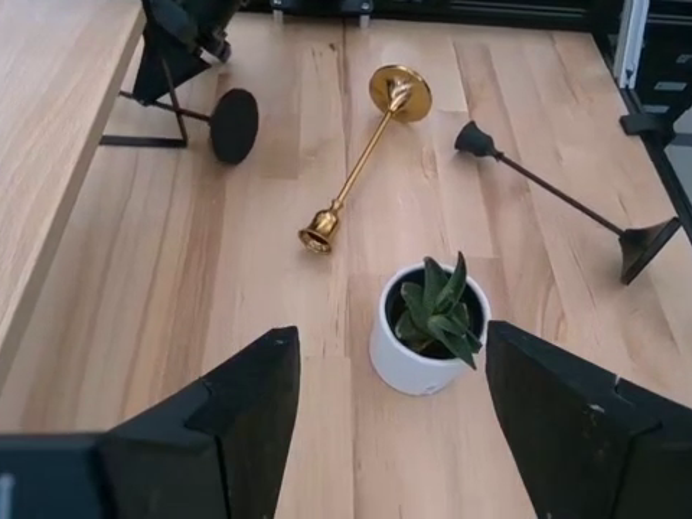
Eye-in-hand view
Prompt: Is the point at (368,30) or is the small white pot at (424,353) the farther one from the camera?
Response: I'd go with the point at (368,30).

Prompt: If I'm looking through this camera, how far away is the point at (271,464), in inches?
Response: Somewhere near 3.2 inches.

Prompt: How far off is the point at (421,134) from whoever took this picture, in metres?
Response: I'd estimate 0.494 metres.

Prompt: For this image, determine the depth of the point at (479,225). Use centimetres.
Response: Somewhere near 43.8 centimetres.

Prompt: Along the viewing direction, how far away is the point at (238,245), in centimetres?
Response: Depth: 40.7 centimetres.

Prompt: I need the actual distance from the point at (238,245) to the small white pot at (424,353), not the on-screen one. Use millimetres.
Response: My estimate is 191 millimetres.

